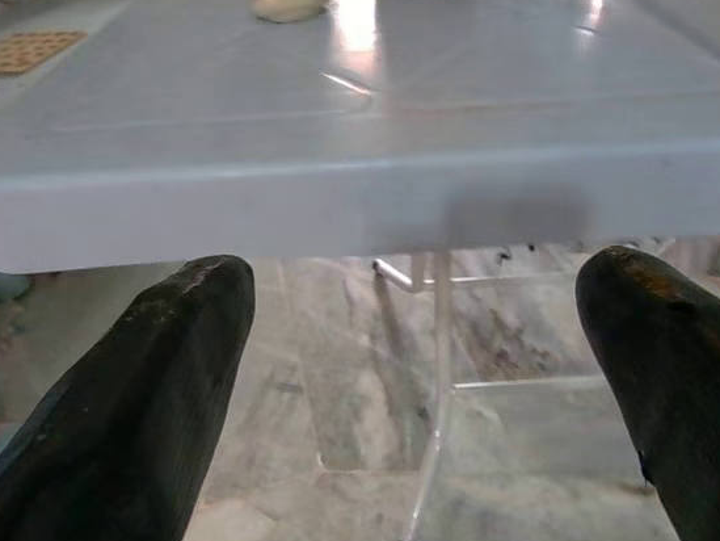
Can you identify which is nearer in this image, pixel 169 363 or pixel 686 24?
pixel 169 363

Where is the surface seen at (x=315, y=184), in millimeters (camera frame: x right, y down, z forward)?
(-15, -29, 179)

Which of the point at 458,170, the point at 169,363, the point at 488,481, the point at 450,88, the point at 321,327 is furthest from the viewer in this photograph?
the point at 321,327

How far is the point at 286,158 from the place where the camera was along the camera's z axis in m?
0.181

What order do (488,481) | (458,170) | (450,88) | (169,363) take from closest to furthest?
(169,363) < (458,170) < (450,88) < (488,481)

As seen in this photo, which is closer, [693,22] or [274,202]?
[274,202]

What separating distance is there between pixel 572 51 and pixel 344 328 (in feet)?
2.748

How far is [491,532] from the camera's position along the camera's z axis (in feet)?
2.508

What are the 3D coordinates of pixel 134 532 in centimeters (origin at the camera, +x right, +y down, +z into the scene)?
(-2.6, 3.0, 6.2)

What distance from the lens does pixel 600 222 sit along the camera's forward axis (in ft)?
0.593

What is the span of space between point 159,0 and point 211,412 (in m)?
0.348

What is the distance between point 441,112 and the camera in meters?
0.193

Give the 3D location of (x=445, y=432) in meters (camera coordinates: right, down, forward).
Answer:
(0.137, 0.262, 0.856)

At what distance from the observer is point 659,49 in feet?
0.702

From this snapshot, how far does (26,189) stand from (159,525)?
6.55 inches

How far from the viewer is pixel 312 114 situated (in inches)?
8.01

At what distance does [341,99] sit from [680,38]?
5.90 inches

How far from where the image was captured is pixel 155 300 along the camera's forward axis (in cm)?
7.8

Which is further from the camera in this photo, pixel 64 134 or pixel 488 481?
pixel 488 481

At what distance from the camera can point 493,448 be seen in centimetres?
83.4

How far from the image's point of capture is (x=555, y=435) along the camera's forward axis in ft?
2.741

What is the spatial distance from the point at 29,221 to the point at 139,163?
48mm

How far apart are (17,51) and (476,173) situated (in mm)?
1192
